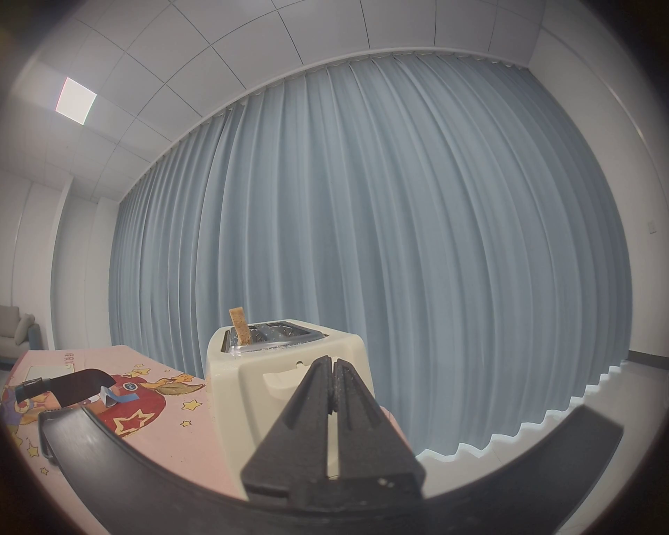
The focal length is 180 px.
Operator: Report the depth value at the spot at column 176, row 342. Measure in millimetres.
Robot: The depth is 1038 millimetres.
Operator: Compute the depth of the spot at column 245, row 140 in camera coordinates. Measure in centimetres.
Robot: About 109 centimetres from the camera.
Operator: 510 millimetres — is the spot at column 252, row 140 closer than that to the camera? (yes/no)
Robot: no
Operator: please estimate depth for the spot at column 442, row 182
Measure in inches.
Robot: Approximately 27 inches.
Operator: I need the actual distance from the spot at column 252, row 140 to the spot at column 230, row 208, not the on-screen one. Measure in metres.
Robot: Looks like 0.55 metres.
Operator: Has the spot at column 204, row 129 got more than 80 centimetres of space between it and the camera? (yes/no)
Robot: yes
